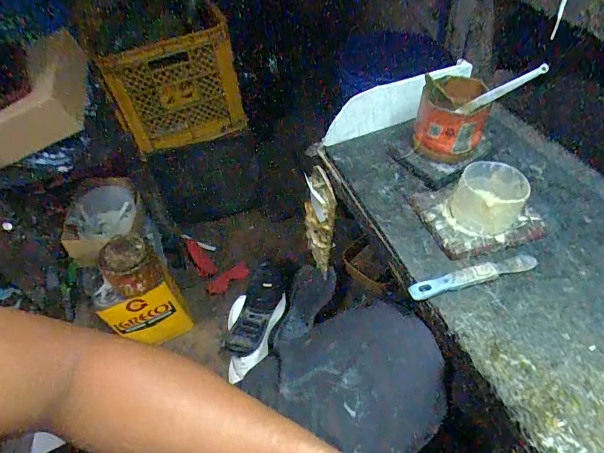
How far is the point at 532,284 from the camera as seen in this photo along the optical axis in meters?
0.392

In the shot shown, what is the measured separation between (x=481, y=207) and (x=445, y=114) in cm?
11.4

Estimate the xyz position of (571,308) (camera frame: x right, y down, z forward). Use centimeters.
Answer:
(25.4, 7.7, 37.5)

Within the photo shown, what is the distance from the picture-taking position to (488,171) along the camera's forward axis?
0.429 m

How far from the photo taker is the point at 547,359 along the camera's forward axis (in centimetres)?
34.2

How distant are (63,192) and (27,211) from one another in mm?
90

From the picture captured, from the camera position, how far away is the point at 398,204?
1.524 ft

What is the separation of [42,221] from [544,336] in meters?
0.924

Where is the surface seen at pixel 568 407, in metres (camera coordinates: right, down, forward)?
(0.208, 0.141, 0.311)

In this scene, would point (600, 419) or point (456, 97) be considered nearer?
point (600, 419)

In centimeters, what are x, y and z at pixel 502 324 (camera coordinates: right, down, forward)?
(18.5, 9.0, 36.6)

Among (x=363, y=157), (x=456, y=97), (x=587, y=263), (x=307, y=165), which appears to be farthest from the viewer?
(x=307, y=165)

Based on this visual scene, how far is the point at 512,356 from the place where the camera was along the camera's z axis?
1.139 feet

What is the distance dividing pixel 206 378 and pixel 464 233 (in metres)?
0.293

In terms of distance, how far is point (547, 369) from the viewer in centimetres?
33.6

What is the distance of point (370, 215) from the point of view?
18.58 inches

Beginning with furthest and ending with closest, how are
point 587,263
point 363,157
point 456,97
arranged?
point 363,157 > point 456,97 > point 587,263

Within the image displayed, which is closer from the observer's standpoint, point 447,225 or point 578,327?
point 578,327

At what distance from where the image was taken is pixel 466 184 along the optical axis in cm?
43.9

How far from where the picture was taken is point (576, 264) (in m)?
0.406

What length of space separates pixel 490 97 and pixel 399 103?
146 mm

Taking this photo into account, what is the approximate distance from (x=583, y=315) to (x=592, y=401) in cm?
8.4

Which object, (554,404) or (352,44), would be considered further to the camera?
(352,44)
